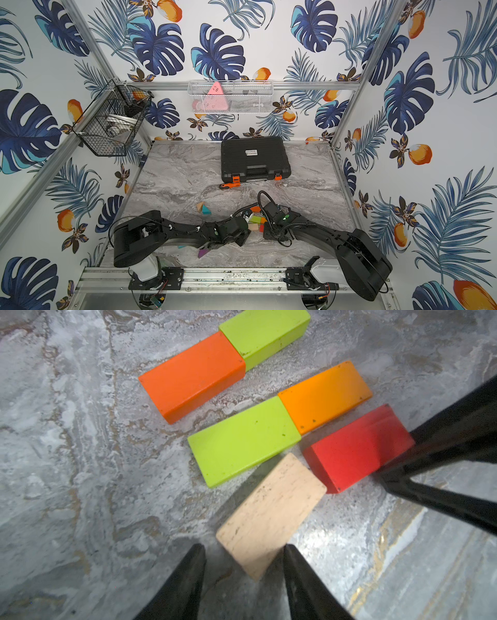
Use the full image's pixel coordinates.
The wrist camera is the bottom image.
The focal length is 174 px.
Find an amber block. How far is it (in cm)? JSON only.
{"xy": [325, 395], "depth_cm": 10.0}
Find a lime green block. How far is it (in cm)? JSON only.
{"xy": [242, 438], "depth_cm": 9.1}
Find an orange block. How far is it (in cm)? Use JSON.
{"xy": [193, 376], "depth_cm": 9.6}
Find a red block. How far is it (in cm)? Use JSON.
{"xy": [358, 447], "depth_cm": 9.1}
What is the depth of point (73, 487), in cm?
9.3
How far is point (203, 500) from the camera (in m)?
0.10
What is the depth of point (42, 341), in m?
0.11
